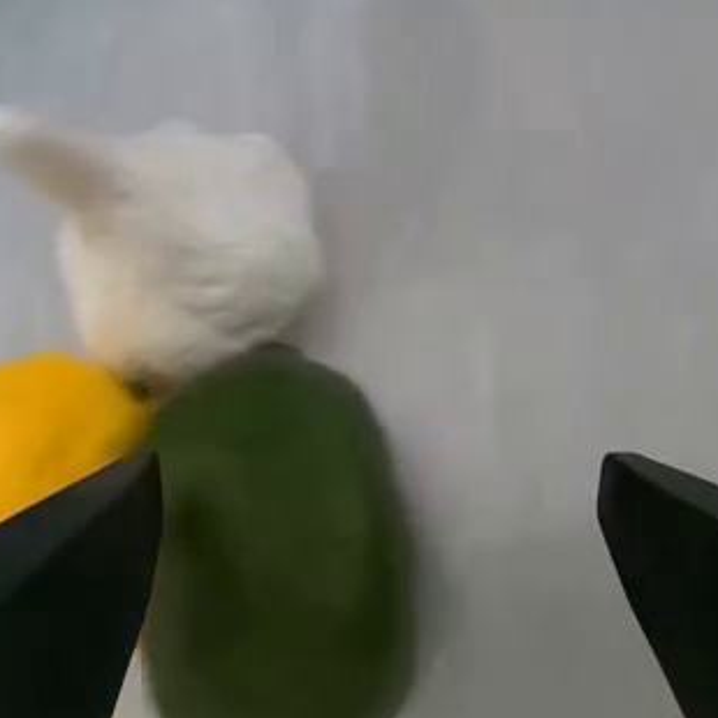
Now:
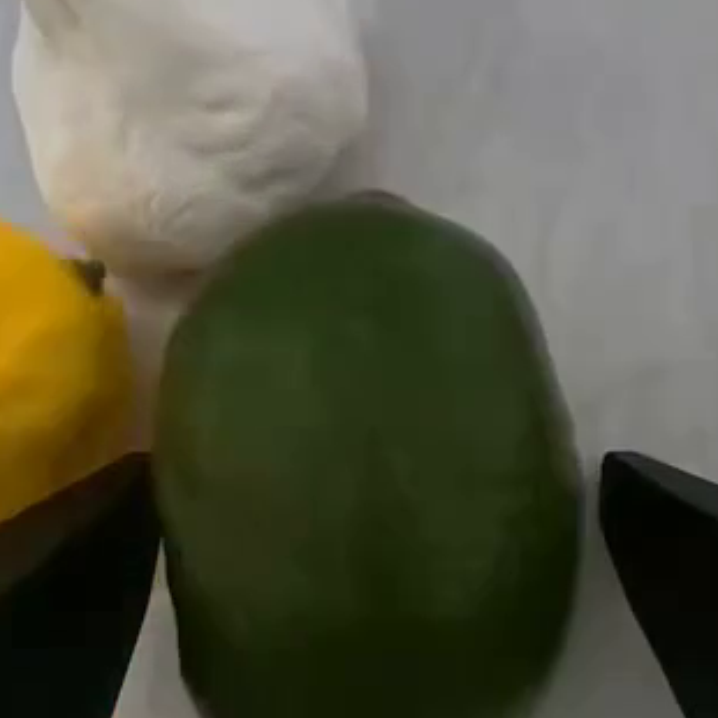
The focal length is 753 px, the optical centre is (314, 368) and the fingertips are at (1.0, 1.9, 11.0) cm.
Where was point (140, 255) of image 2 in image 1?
[156, 383]
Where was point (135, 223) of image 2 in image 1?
[150, 362]
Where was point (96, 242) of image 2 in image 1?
[124, 373]
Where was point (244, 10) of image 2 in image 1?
[222, 214]
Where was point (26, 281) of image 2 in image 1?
[93, 403]
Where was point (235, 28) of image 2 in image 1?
[215, 231]
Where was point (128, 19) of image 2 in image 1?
[143, 231]
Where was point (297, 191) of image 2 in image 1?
[268, 333]
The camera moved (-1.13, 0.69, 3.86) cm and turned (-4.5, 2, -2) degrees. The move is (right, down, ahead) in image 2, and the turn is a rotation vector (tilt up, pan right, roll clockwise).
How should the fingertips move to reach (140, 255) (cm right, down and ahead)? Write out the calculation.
Match in image 1: (156, 383)
Lens distortion: small
Without the rotation = (156, 383) rotated by (4.5, -2, 2) degrees = (129, 318)
Disparity in y = 318 − 255 = 63 px
Pixels from centre = 318 − 368 = -50 px
Depth = (focal length × move down − pixels from centre × move ahead) / disparity = (753 × 0.69 − (-50) × 3.86) / 63 = (519.57 − (-193)) / 63 = 712.57 / 63 = 11.3 cm
Right of the camera = (x − centre x) × depth / focal length = (140 − 314) × 11.3 / 753 = -2.6 cm
Down from the camera = (y − centre y) × depth / focal length = (255 − 368) × 11.3 / 753 = -1.7 cm
From the fingertips = (right, down, depth) − fingertips = (-2.6, -1.7, 11.3) − (1.0, 1.9, 11.0) = (-3.6, -3.6, 0.3) cm
Between the fingers? no
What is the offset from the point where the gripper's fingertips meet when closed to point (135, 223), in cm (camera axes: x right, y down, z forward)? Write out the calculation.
Match in image 1: (150, 362)
Lens distortion: small
Without the rotation = (150, 362) rotated by (4.5, -2, 2) degrees = (123, 296)
Disparity in y = 296 − 223 = 73 px
Pixels from centre = 296 − 368 = -72 px
Depth = (focal length × move down − pixels from centre × move ahead) / disparity = (753 × 0.69 − (-72) × 3.86) / 73 = (519.57 − (-277.92)) / 73 = 797.49 / 73 = 10.9 cm
Right of the camera = (x − centre x) × depth / focal length = (135 − 314) × 10.9 / 753 = -2.6 cm
Down from the camera = (y − centre y) × depth / focal length = (223 − 368) × 10.9 / 753 = -2.1 cm
From the fingertips = (right, down, depth) − fingertips = (-2.6, -2.1, 10.9) − (1.0, 1.9, 11.0) = (-3.6, -4.0, -0.1) cm
Between the fingers? no
